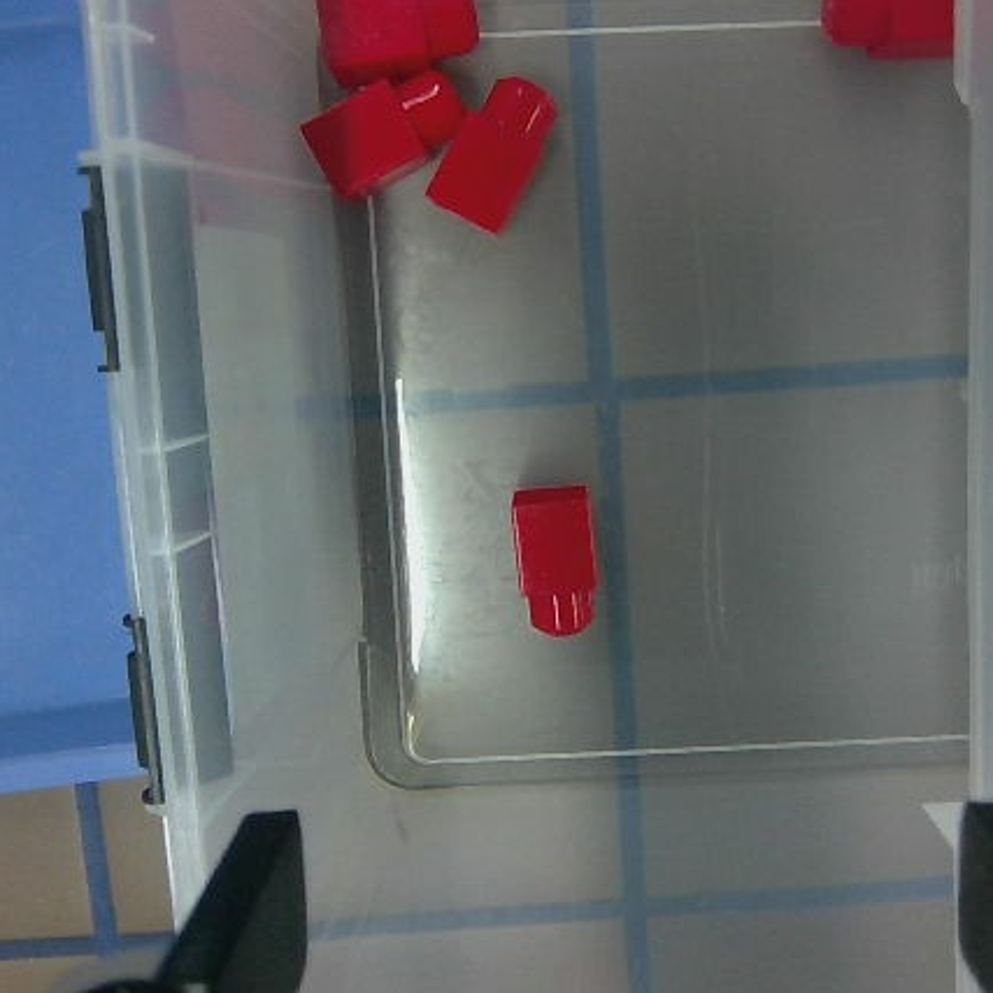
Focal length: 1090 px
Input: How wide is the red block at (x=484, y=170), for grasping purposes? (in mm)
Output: I'd put it at 31 mm.
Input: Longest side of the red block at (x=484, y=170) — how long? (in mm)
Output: Estimated 54 mm.
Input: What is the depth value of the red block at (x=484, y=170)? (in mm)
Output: Roughly 406 mm.
